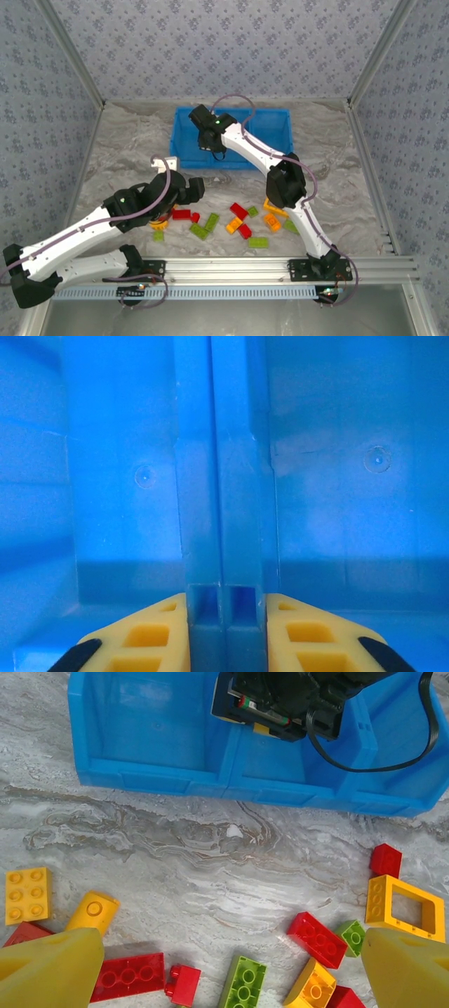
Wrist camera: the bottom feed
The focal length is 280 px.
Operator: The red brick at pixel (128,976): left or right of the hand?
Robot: left
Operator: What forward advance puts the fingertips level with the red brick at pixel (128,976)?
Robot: 9.9 centimetres
